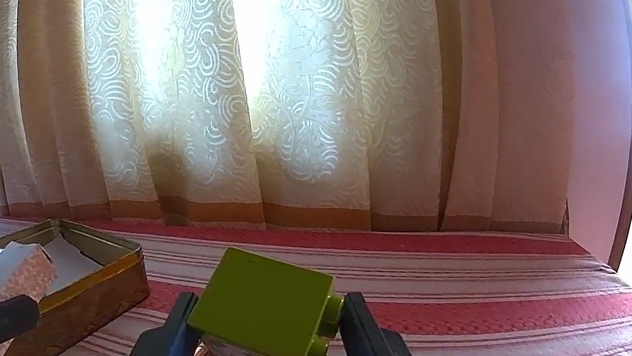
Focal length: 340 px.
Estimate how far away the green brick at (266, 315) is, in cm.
10.8
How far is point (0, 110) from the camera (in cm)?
48.1
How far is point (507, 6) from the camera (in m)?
0.320
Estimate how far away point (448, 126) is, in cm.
40.7
